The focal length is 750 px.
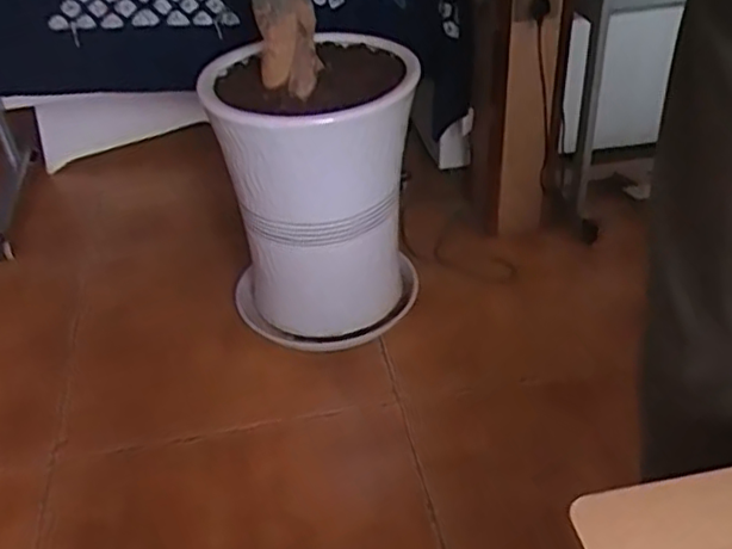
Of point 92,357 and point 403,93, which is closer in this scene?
point 403,93

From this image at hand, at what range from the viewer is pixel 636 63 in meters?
1.567

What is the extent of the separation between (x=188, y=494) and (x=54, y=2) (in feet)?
2.930

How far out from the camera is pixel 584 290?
1690 millimetres

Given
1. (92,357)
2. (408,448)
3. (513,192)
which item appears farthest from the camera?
(513,192)

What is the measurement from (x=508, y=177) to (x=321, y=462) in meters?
0.792

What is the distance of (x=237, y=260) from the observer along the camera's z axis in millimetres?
1624

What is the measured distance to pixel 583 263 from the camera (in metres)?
1.724

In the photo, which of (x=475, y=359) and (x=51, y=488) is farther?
(x=475, y=359)

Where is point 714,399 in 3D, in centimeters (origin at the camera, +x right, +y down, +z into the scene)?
(34.7, 12.4, 74.8)

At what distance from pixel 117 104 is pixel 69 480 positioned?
2.765ft

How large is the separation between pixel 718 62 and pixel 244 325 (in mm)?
1068

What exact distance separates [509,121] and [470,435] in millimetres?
696

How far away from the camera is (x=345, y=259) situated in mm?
1424

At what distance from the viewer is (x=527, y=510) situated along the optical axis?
45.65 inches

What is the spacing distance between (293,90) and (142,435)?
675 mm

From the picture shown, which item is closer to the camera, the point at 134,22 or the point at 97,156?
the point at 134,22

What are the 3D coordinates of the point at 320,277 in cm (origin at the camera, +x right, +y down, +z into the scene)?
(-8.8, 0.6, 143.4)

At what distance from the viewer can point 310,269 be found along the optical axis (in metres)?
1.416

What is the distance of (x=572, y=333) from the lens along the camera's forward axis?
1.466m

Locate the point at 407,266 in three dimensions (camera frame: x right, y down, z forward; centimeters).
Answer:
(8.8, -1.7, 161.0)

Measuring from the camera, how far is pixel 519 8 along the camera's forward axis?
1430mm

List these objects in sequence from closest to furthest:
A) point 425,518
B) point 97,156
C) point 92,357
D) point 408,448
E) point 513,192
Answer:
point 425,518 → point 408,448 → point 92,357 → point 513,192 → point 97,156
